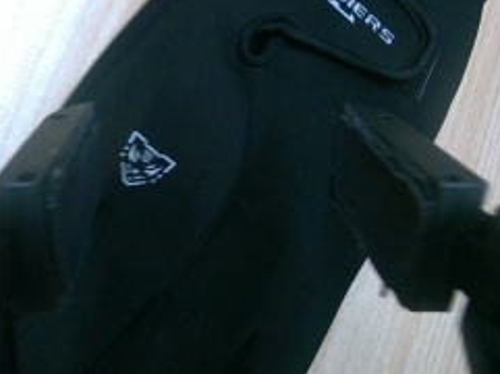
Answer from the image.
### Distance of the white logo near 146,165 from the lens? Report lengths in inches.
It's about 4.2 in away.

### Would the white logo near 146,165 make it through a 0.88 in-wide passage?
Yes.

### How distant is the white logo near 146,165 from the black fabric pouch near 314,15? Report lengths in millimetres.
roughly 69 mm

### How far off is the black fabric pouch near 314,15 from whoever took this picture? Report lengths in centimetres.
Approximately 13.3 cm.

